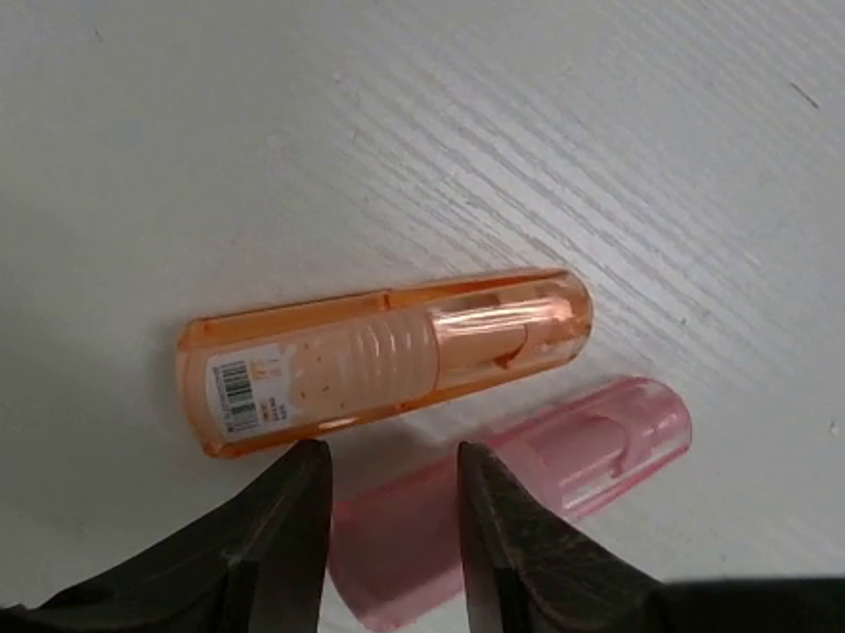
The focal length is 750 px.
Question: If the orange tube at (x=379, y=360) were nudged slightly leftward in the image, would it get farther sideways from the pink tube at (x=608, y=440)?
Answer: Yes.

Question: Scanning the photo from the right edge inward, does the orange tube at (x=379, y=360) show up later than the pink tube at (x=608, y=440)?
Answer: Yes.

